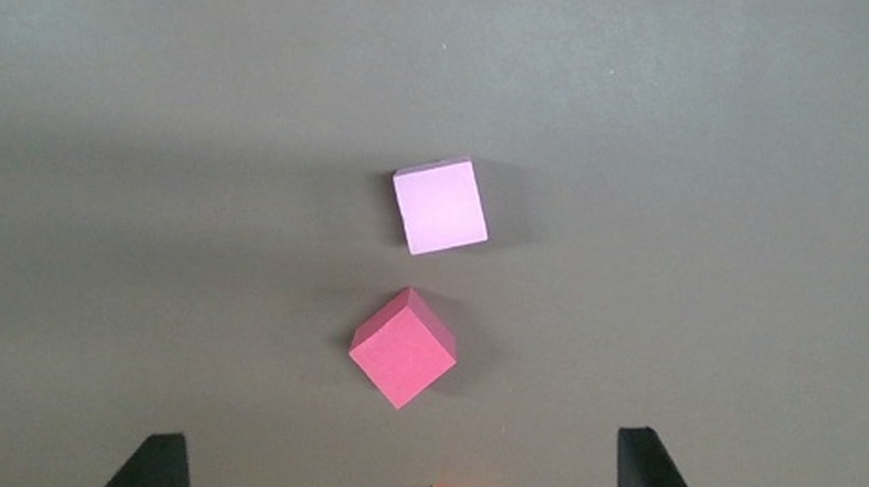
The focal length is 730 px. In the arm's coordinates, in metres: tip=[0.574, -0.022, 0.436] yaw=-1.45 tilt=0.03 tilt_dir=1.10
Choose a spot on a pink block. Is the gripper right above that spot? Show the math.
Pink block: pixel (439, 194)
Where the gripper would land: (445, 202)
Error right in the picture ~ -0.005 m
Error up in the picture ~ 0.007 m
Picture right, in the arm's axes = (cos(yaw), sin(yaw)) = (cos(-1.45), sin(-1.45)) = (0.121, -0.993)
Picture up, in the arm's axes = (-sin(yaw), cos(yaw)) = (0.993, 0.121)
Move = error right * picture right + error up * picture up = -0.005 * (0.121, -0.993) + 0.007 * (0.993, 0.121) = (0.006, 0.006) m
Goal = tip + move = (0.574, -0.022) + (0.006, 0.006) = (0.580, -0.016) m
Distance to move = sqrt(0.006**2 + 0.006**2) = 0.008 m
Lined up (within 0.02 m)? 0.008 < 0.02, so yes
